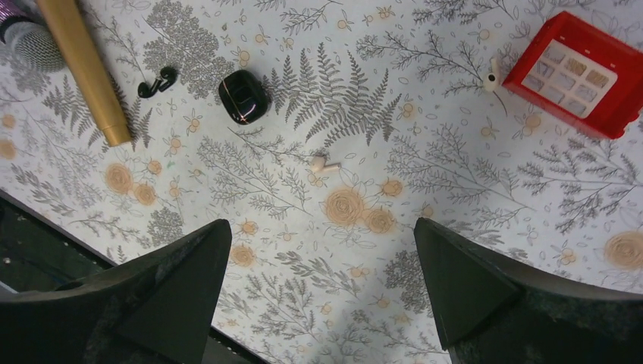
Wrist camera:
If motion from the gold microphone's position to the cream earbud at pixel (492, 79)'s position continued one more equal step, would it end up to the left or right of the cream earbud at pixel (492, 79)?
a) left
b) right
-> b
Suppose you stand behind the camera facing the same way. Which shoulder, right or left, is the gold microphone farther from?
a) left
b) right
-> b
